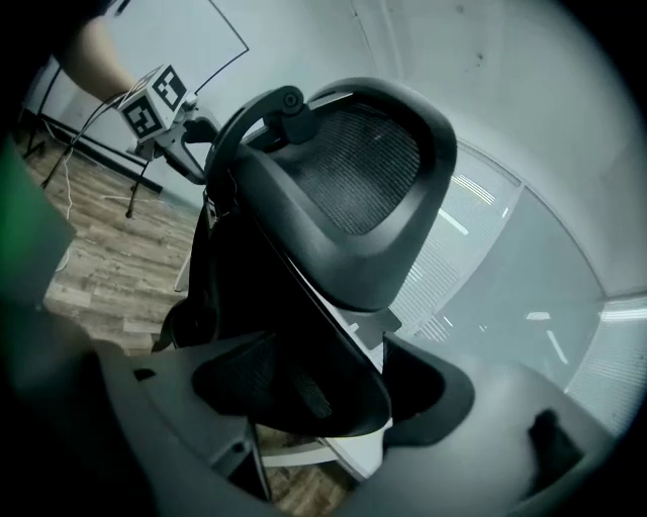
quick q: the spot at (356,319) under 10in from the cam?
no

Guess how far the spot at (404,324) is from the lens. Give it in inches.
It's roughly 30.6in from the lens.

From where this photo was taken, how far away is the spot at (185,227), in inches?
It's roughly 56.7in from the lens.

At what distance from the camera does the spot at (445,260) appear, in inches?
30.6in, roughly.

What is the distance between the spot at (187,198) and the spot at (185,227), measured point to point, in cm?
About 41.7cm apart.

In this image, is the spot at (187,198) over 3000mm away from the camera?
no

